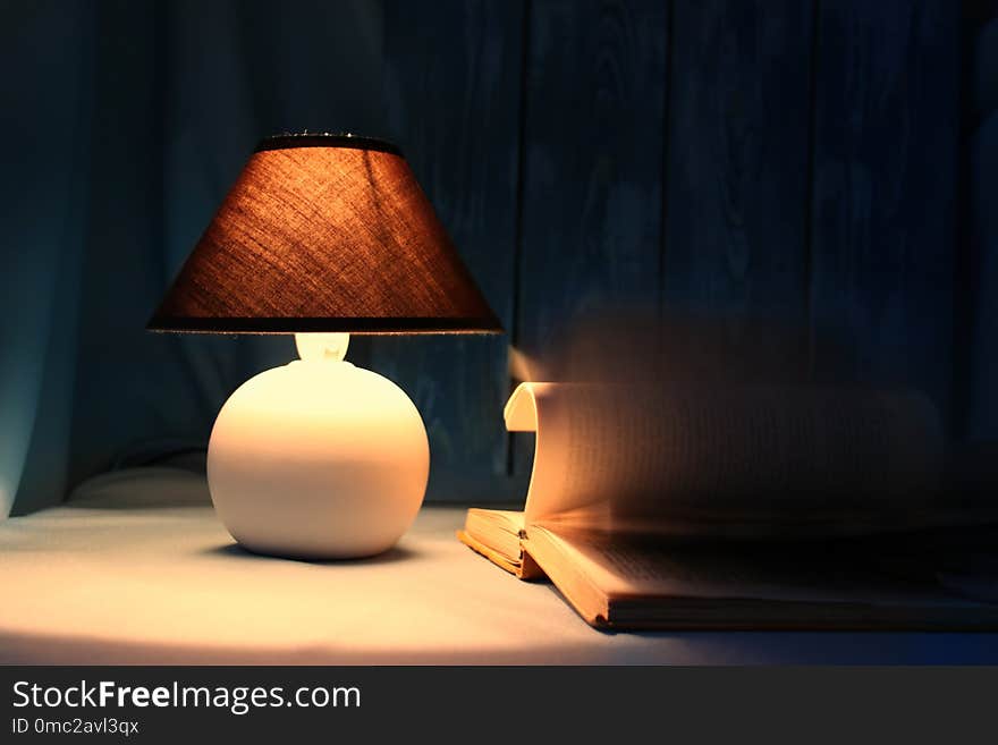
**Could you tell me how long the book page at column 742, row 572 is in the real world, in inches?**
8.5 inches

**How about the white ceramic lamp base at column 319, row 457, does it exceed 7 inches across?**
no

**Planning a pinch grasp on the table lamp: how wide is it, in inches?**
8.8 inches

